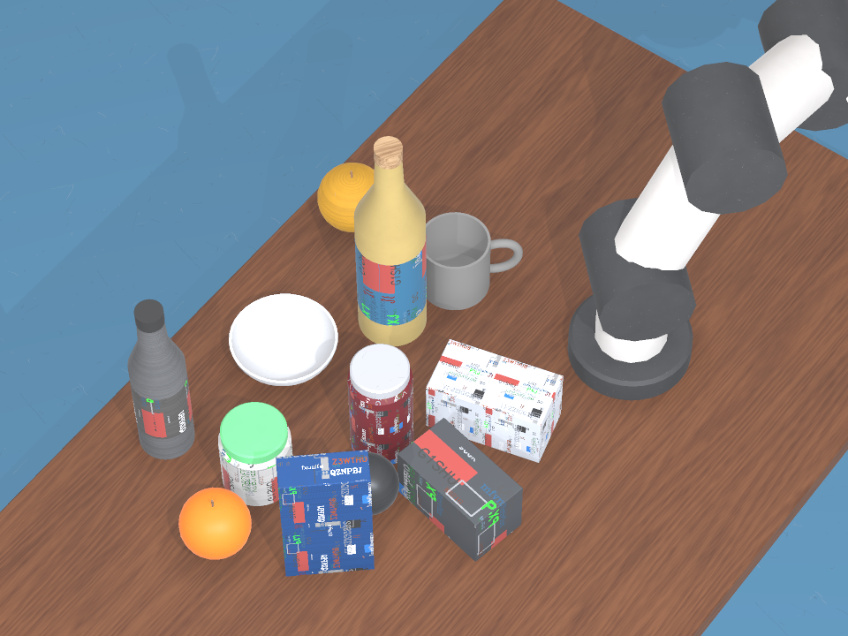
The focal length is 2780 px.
Estimate the distance from the camera to the box near (x=495, y=399).
(1) 9.6 ft (2) 6.1 ft (3) 15.2 ft (4) 3.9 ft
1
Less than 8 ft between the lens and point (x=418, y=306)?
(1) Yes (2) No
2
Of point (x=208, y=289) and the jar near (x=381, y=401), which has the smaller depth?
(1) point (x=208, y=289) (2) the jar near (x=381, y=401)
2
What's the camera depth reading for point (x=362, y=211)?
(1) 20.4 ft (2) 43.4 ft (3) 9.6 ft
3
If I'm looking through this camera, how far away is the bowl near (x=283, y=339)?
(1) 5.6 ft (2) 18.1 ft (3) 10.1 ft (4) 32.4 ft
3
Range to point (x=473, y=349)?
(1) 4.8 ft (2) 19.7 ft (3) 2.4 ft (4) 9.8 ft
4
Let me know the depth of point (x=184, y=570).
(1) 9.5 ft (2) 21.7 ft (3) 14.4 ft
1
